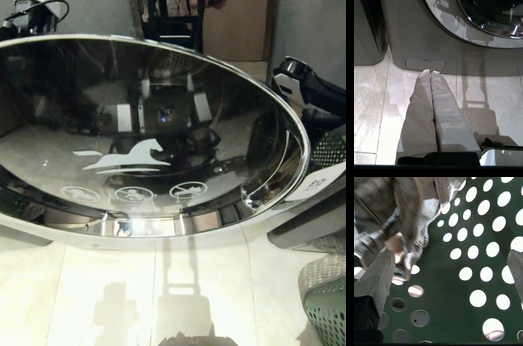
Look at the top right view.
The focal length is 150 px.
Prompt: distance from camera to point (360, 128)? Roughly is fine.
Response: Point (360, 128) sits about 627 mm away.

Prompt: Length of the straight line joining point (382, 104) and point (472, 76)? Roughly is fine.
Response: That's roughly 460 mm.

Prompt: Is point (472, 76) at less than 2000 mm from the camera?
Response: Yes

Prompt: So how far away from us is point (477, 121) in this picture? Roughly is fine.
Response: 740 mm, roughly.

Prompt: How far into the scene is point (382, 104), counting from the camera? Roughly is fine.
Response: Close to 675 mm.

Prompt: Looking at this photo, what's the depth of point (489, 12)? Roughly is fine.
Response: Depth: 383 mm.

